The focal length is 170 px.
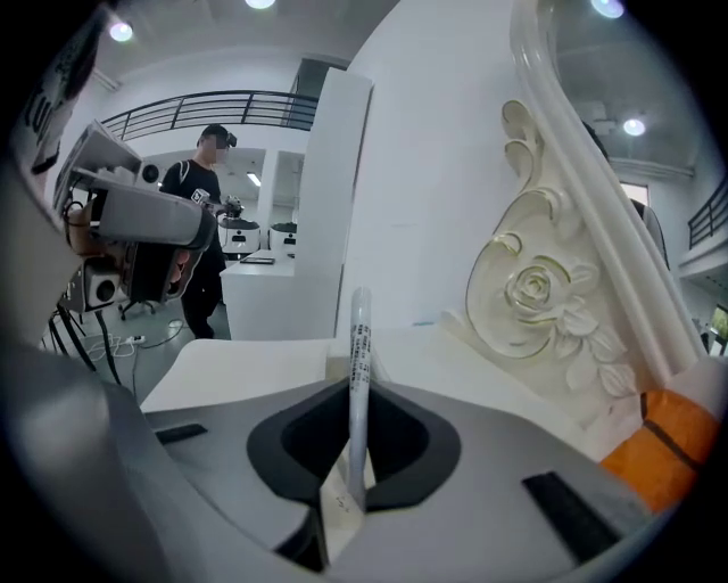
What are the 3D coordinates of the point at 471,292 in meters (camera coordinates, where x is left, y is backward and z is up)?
(-0.132, -0.192, -0.001)

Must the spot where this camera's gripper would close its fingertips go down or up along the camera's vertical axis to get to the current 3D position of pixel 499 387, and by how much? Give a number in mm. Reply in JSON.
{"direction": "down", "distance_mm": 43}

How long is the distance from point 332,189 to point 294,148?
284.1 cm

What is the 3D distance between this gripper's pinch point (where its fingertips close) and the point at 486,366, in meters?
0.16

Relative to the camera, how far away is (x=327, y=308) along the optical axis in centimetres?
88.0

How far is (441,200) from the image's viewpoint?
26.5 centimetres

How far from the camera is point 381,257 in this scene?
0.47 m

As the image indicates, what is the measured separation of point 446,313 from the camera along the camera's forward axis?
0.24 meters

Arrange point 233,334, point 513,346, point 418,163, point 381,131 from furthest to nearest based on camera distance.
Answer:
point 233,334, point 381,131, point 418,163, point 513,346

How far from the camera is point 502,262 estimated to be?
0.515 ft

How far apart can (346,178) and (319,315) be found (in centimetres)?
67.9

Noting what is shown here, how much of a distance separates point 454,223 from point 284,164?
12.231 feet

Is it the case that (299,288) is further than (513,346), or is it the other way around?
(299,288)

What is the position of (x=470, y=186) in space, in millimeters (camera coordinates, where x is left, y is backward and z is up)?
(-158, -210, 157)

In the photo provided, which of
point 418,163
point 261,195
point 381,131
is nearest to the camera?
point 418,163

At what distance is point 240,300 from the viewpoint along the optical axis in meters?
0.72

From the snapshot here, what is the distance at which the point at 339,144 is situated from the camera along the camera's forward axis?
0.61 metres

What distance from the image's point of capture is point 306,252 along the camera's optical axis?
757mm

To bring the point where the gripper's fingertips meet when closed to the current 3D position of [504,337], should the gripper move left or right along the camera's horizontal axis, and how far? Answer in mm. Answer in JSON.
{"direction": "right", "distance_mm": 156}

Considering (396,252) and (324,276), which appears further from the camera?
(324,276)

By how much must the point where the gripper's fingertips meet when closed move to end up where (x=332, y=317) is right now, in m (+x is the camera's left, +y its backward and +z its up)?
(0.166, -0.802, -0.088)

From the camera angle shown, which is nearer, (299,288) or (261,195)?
(299,288)

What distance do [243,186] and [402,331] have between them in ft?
16.06

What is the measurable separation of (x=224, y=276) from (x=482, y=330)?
93.7 centimetres

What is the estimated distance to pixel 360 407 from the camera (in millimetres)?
86

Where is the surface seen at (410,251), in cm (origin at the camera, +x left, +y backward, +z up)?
(-9.6, -35.2, 8.5)

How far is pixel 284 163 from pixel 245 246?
6.723ft
